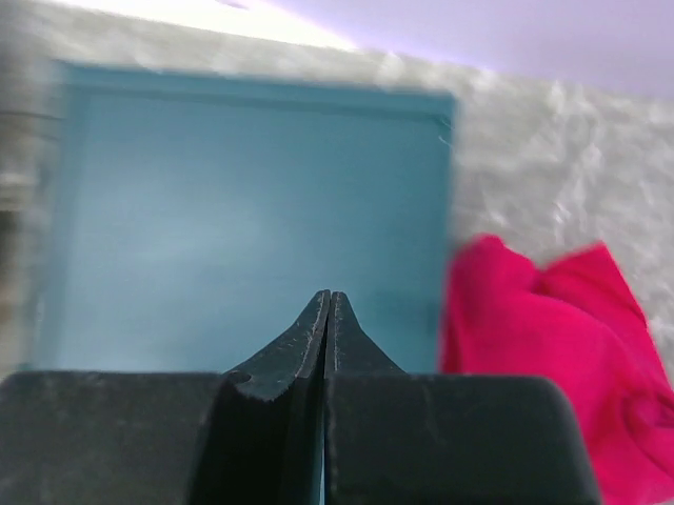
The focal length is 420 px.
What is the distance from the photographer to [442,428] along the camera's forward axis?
31 mm

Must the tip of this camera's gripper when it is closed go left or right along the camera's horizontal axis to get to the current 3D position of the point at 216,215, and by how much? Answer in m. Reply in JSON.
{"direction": "left", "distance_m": 0.067}

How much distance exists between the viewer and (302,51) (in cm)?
39.6

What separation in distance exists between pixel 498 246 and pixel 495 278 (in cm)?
3.0

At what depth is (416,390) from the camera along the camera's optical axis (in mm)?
33

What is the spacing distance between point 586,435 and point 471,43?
1.141 feet

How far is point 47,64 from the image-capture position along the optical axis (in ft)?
1.293

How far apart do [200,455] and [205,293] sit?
0.210 m

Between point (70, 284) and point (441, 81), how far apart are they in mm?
349

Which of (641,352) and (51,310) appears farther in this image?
(641,352)

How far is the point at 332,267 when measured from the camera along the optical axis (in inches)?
9.08

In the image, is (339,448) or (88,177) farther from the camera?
(88,177)

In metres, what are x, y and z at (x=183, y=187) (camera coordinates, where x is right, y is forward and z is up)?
(-0.090, 0.231, 0.035)

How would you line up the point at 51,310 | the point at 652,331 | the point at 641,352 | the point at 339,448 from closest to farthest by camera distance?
the point at 339,448 → the point at 51,310 → the point at 641,352 → the point at 652,331

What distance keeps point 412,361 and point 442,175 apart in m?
0.105

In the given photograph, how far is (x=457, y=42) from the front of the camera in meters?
0.383

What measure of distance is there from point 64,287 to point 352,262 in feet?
0.527

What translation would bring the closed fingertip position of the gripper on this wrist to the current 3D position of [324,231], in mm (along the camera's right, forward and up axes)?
(-6, 82, 29)

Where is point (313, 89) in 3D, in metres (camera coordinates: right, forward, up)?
(-0.018, 0.230, 0.089)

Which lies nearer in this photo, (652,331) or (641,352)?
(641,352)

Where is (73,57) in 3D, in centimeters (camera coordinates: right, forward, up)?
(-26.2, 39.5, 18.6)

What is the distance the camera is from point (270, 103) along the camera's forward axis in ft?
0.760

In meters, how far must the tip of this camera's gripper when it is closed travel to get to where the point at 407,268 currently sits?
0.091

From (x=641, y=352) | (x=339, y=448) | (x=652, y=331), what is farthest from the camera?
(x=652, y=331)

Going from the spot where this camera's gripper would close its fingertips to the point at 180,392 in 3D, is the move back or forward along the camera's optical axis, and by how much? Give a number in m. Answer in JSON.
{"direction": "back", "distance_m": 0.116}

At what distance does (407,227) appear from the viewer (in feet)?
0.759

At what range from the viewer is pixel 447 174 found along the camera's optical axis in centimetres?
23.2
